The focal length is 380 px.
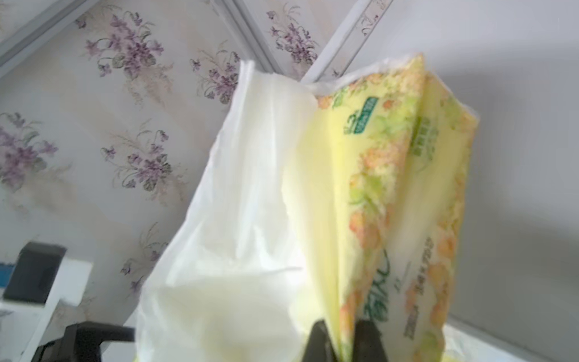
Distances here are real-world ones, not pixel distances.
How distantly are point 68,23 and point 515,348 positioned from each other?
65.7 cm

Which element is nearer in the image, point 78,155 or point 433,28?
point 433,28

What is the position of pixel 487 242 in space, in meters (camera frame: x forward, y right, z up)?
(0.141, 0.075, -0.022)

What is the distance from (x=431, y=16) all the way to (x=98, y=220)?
0.655m

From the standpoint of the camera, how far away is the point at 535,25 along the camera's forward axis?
0.617 feet

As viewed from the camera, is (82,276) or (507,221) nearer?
(507,221)

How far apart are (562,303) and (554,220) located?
28 millimetres

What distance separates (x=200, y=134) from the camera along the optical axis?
31.96 inches

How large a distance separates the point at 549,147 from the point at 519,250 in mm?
46

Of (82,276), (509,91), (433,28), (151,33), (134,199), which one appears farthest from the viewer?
(134,199)

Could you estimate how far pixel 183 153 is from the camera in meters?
0.798

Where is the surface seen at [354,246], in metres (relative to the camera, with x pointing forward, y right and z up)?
(0.091, 0.016, -0.014)

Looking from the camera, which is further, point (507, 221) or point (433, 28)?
point (433, 28)

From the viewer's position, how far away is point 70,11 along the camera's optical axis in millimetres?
578

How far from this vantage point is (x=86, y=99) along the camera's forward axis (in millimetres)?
655

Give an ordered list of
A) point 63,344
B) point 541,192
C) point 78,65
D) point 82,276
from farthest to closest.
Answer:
point 78,65 → point 63,344 → point 82,276 → point 541,192

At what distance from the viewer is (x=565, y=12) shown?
183 mm

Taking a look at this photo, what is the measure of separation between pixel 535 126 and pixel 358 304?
0.124 metres

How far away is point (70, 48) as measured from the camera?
2.035 feet

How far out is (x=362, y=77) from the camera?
0.412ft

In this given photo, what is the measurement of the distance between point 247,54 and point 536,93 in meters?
0.744

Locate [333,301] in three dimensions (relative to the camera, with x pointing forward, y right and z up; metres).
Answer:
(0.090, 0.011, -0.025)

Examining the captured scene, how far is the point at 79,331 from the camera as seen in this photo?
34.5cm
